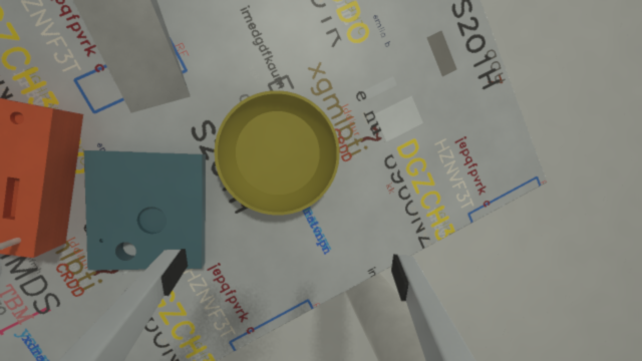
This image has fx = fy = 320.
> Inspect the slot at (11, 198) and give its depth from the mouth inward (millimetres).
9 mm.
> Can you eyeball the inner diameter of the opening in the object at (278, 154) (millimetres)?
116 mm.
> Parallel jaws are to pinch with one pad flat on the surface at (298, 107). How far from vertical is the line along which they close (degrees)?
61 deg.
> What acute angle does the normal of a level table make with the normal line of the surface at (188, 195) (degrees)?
0 deg.
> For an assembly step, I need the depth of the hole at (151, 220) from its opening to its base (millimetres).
6 mm.
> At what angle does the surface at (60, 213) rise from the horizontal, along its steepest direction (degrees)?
90 deg.
